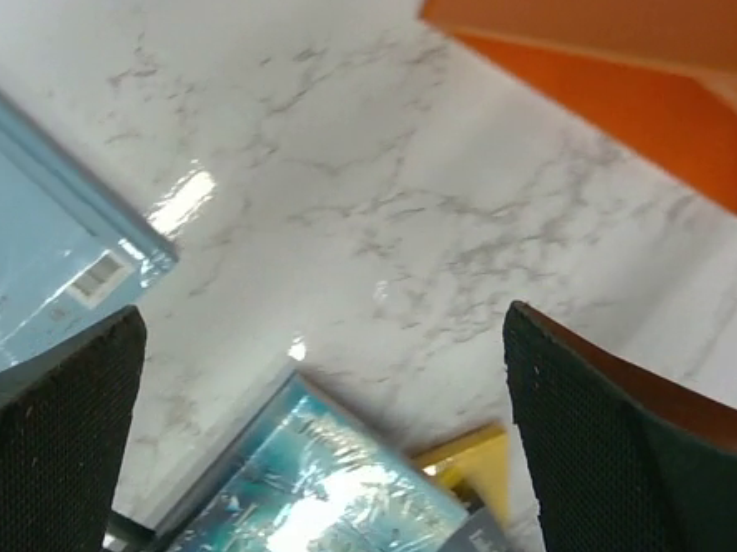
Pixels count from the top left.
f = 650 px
Q1. If the yellow book @ column 474, row 459 were pushed straight toward the dark blue book @ column 323, row 522, which way would it move from the camera's view, left or right?
A1. left

Q2. Would moving the dark blue book @ column 323, row 522 leftward in the camera view bring it horizontally closer to the yellow book @ column 474, row 459?
A2. no

